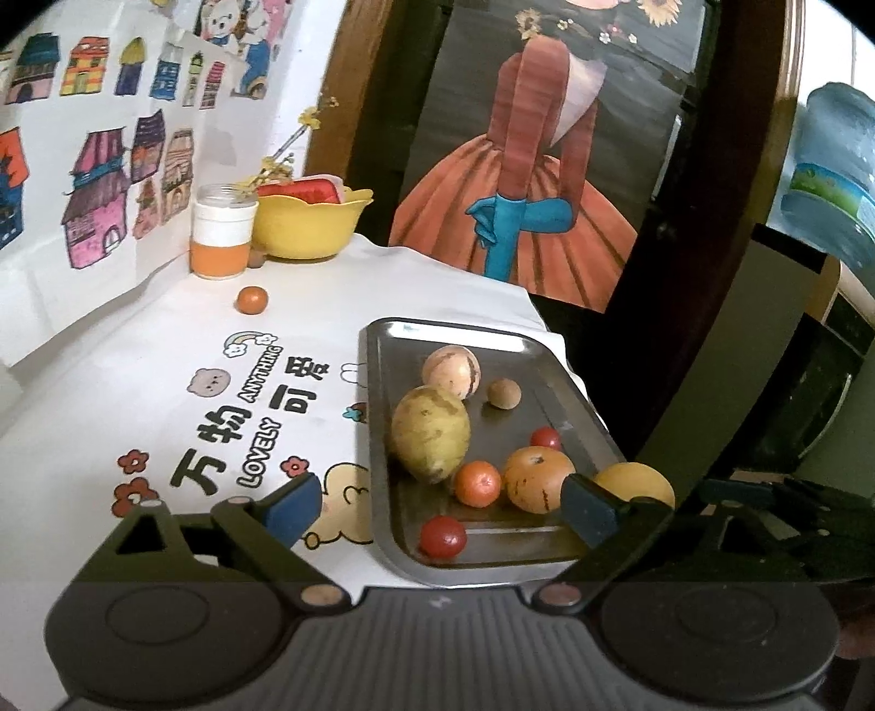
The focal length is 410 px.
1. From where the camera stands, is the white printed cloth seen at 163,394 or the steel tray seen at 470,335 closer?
That would be the white printed cloth.
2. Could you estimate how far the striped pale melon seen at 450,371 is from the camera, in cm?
Close to 32.2 cm.
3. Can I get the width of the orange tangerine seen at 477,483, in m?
Close to 0.030 m.
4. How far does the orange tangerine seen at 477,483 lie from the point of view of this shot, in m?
Roughly 0.239 m.
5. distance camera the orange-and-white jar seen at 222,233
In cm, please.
The depth is 39.5 cm.
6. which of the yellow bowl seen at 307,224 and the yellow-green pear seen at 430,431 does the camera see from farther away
The yellow bowl.
